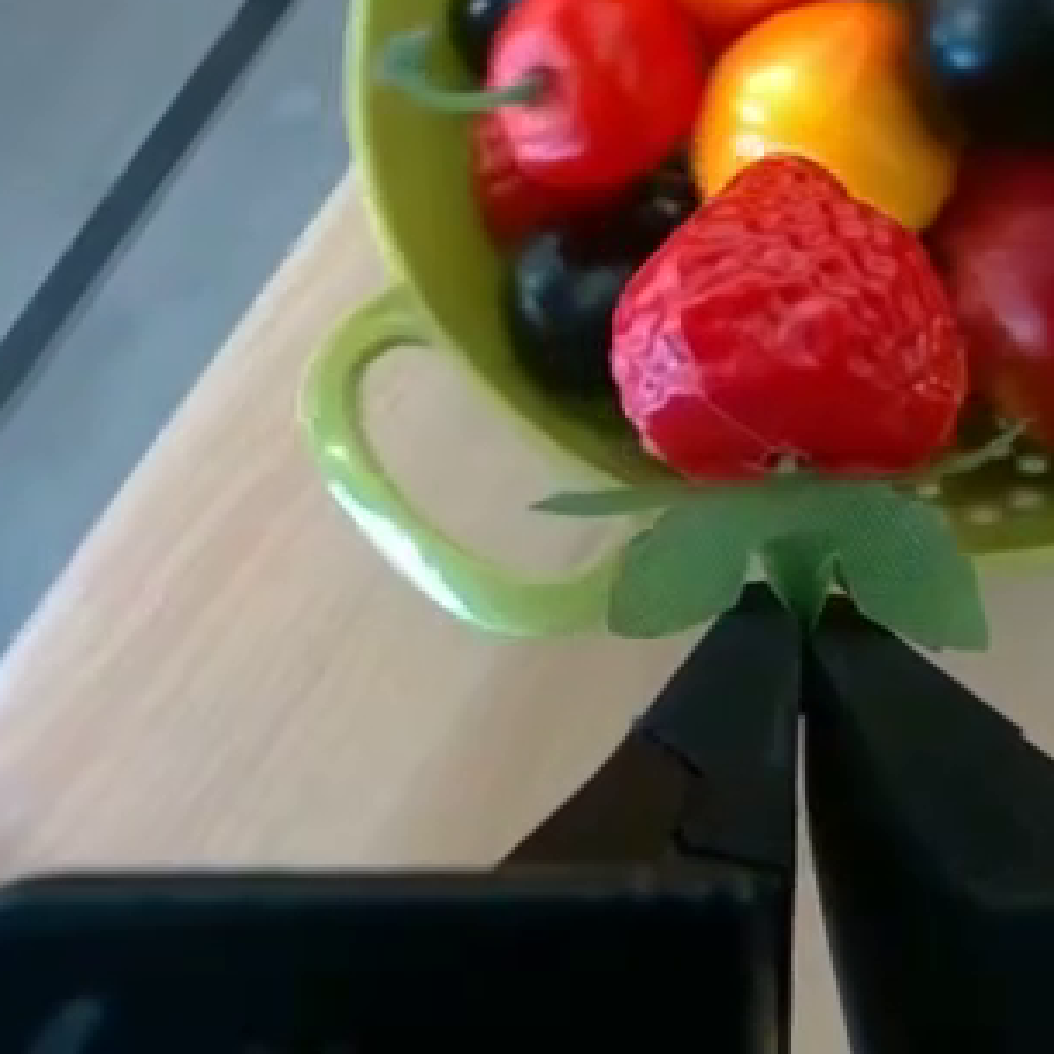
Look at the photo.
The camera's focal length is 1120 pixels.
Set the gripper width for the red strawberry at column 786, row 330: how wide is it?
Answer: Looks like 3.1 centimetres.
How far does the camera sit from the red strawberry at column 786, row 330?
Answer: That's 9.4 centimetres.
